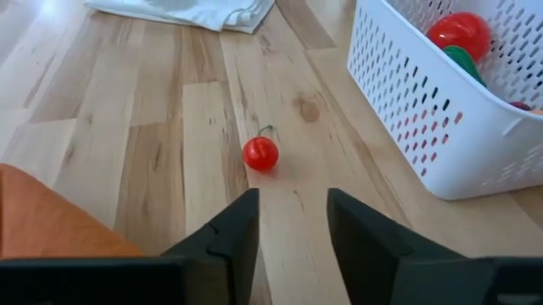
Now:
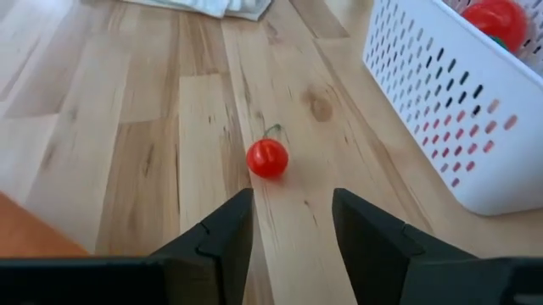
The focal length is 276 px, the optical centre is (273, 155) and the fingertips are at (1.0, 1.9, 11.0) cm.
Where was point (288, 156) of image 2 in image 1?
[279, 152]
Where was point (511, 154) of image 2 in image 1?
[462, 145]
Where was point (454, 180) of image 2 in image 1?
[422, 170]
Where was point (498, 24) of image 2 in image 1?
[465, 35]
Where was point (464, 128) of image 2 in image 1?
[427, 124]
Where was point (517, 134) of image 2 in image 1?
[467, 129]
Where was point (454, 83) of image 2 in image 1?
[417, 86]
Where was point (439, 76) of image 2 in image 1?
[406, 81]
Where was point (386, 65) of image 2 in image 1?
[366, 72]
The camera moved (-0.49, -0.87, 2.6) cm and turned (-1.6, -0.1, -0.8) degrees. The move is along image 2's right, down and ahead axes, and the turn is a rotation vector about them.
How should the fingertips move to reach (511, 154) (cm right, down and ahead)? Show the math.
Same point in image 1: (462, 145)
Lens distortion: small
Corrected for the turn = (462, 145) rotated by (1.6, 0.1, 0.8) degrees = (463, 140)
Disparity in x = 463 − 511 = -48 px
Pixels from centre = 463 − 273 = 190 px
Depth = (focal length × move right − pixels from centre × move ahead) / disparity = (276 × (-0.49) − 190 × 2.6) / (-48) = (-135.24 − 494) / (-48) = -629.24 / (-48) = 13.1 cm
Right of the camera ≈ 11.5 cm
Down from the camera ≈ 0.0 cm
Offset = (right, down, depth) − fingertips = (11.5, 0.0, 13.1) − (1.0, 1.9, 11.0) = (10.5, -1.9, 2.1) cm
Between the fingers? no
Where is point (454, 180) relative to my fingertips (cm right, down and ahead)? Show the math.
Same point in image 1: (422, 170)
Lens distortion: small
Corrected for the turn = (422, 170) rotated by (1.6, 0.1, 0.8) degrees = (422, 164)
Disparity in x = 422 − 454 = -32 px
Pixels from centre = 422 − 273 = 149 px
Depth = (focal length × move right − pixels from centre × move ahead) / disparity = (276 × (-0.49) − 149 × 2.6) / (-32) = (-135.24 − 387.4) / (-32) = -522.64 / (-32) = 16.3 cm
Right of the camera = (x − centre x) × depth / focal length = (454 − 273) × 16.3 / 276 = 10.7 cm
Down from the camera = (y − centre y) × depth / focal length = (180 − 155) × 16.3 / 276 = 1.5 cm
Offset = (right, down, depth) − fingertips = (10.7, 1.5, 16.3) − (1.0, 1.9, 11.0) = (9.7, -0.4, 5.3) cm
Between the fingers? no
